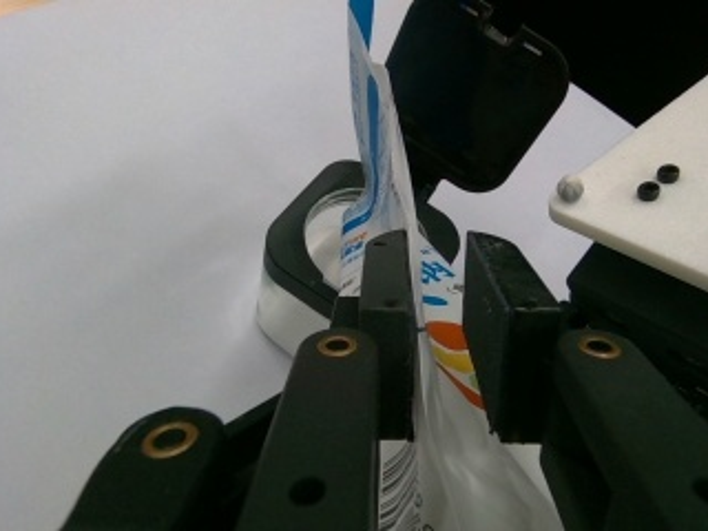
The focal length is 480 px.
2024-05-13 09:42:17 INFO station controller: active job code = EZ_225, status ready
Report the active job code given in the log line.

EZ_225

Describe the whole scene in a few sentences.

A black robotic gripper reaches over a white surface, with a mostly white plastic packet with blue, orange and yellow printing between its jaws. Behind the packet is a container with a black rim and a raised black lid. A white plate with dark fasteners juts in from the right.

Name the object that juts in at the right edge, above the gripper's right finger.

It is a white plate with a rounded corner and small dark fasteners.

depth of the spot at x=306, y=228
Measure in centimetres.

The spot at x=306, y=228 has a depth from the camera of 20.7 centimetres.

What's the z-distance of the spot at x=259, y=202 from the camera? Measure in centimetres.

Looking through the camera, the spot at x=259, y=202 is about 30.7 centimetres away.

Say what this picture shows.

A black gripper is positioned around a printed plastic packet, in front of an open black-rimmed container on a white surface.

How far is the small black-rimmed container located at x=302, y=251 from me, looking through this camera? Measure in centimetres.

The z-distance from the camera to the small black-rimmed container located at x=302, y=251 is 20.0 centimetres.

